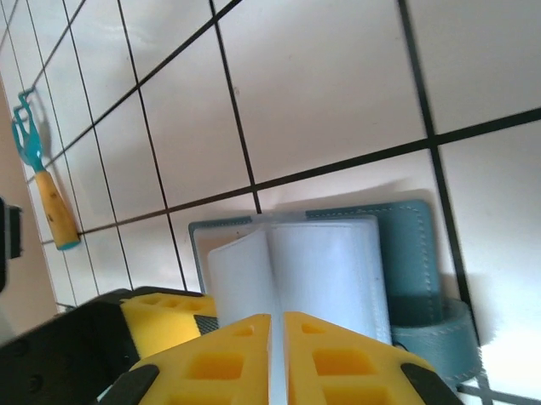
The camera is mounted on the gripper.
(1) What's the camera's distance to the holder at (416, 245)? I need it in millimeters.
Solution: 136 millimeters.
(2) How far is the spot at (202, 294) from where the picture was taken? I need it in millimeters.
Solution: 171 millimeters.
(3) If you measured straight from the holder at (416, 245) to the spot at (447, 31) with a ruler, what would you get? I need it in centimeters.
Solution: 8 centimeters.
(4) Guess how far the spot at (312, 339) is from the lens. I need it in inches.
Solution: 3 inches.
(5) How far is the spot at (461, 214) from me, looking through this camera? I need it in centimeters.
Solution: 12 centimeters.
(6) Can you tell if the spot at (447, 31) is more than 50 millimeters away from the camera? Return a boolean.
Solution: True
